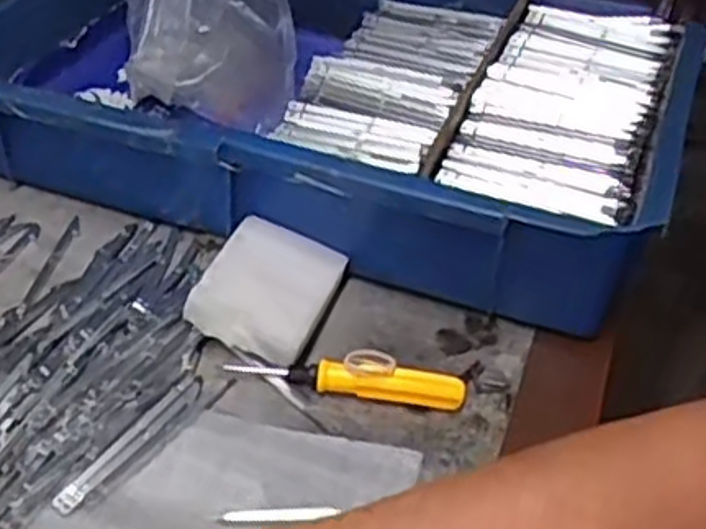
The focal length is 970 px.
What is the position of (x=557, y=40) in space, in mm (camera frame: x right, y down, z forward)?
(125, -137, 597)

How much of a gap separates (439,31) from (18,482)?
40.6 centimetres

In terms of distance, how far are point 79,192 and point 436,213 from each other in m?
0.223

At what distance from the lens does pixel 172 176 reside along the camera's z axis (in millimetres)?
516

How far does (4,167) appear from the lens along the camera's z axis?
56.4 centimetres

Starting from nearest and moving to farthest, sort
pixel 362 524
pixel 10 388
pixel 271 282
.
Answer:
pixel 362 524, pixel 10 388, pixel 271 282

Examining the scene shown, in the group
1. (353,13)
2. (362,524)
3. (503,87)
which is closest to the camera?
(362,524)

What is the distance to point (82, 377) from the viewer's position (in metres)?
0.438

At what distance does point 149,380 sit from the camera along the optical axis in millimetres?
447

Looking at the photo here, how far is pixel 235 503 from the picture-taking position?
40.6cm

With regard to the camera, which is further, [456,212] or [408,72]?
[408,72]

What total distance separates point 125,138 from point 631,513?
1.040ft

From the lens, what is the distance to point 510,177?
19.56 inches

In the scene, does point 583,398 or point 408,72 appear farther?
point 408,72

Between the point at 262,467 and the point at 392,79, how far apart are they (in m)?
0.269

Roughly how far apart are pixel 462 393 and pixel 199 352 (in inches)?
5.02

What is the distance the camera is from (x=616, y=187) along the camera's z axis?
49.6 cm

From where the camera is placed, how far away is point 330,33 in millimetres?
699

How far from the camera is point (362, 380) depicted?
45.5 cm

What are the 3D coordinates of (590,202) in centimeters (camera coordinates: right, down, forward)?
(11.6, -3.1, 48.3)

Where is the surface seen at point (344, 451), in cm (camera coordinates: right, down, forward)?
(-0.4, 8.2, 43.3)

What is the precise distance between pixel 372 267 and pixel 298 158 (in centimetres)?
7.4

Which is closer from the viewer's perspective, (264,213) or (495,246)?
(495,246)
